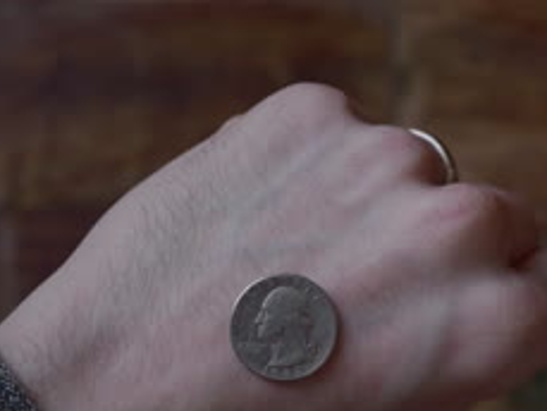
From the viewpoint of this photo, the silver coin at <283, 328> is 0.386m away.
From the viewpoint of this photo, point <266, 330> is 0.390m away.
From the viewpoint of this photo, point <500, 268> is 0.395m away.
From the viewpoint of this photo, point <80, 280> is 0.407m away.
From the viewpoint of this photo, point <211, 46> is 0.571m away.
